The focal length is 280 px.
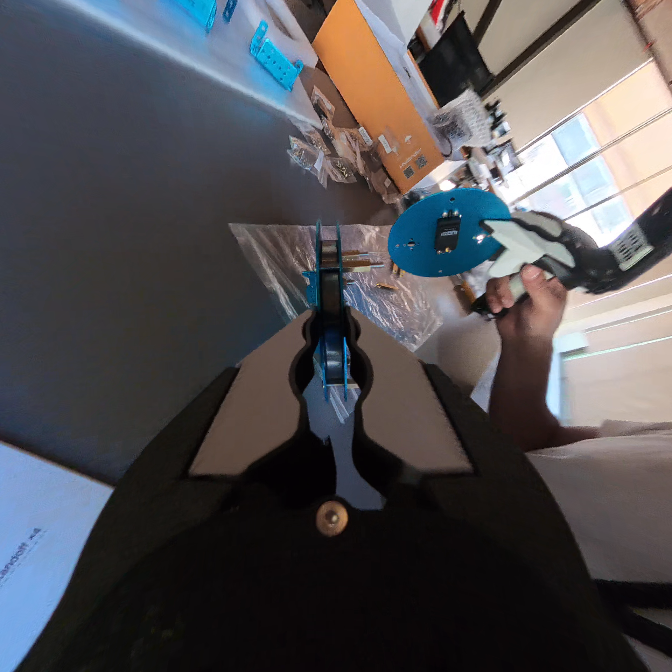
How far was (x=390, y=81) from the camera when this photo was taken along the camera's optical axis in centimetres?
44.3

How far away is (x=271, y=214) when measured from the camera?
0.844 feet

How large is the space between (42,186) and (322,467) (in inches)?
8.98

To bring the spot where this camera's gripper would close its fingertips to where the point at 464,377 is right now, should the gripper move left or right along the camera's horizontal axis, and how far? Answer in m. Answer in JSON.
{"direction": "right", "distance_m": 0.205}

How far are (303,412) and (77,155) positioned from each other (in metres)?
0.202

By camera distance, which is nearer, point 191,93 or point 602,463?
point 191,93

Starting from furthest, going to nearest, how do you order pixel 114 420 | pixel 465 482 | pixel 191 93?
pixel 191 93 → pixel 114 420 → pixel 465 482

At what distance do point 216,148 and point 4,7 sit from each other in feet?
0.396

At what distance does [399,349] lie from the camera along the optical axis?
102mm

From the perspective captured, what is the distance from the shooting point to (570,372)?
12.191 feet

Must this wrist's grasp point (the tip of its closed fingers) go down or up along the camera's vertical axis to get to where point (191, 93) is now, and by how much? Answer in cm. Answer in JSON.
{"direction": "up", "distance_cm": 19.1}

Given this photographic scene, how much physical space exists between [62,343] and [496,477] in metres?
0.175

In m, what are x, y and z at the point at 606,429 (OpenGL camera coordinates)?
(0.348, -0.121, -0.364)

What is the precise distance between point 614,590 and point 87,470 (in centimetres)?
35.9

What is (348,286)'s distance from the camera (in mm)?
303

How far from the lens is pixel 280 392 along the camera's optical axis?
8.4 centimetres

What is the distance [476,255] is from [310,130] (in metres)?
0.259

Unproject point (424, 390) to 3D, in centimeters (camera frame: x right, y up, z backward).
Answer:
(2.6, -1.6, -8.5)

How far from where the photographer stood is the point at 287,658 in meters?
0.037

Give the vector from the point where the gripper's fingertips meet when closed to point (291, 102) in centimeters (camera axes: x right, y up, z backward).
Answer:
(-5.5, 27.2, -19.2)

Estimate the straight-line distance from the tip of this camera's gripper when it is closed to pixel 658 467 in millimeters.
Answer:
349

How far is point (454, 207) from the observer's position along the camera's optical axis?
0.262 meters

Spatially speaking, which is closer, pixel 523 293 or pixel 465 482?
pixel 465 482

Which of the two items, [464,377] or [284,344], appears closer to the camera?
[284,344]

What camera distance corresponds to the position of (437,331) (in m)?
0.430

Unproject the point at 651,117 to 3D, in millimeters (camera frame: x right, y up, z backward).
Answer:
(4736, 3279, -4236)

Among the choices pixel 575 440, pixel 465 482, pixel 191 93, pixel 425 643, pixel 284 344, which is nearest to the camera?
pixel 425 643
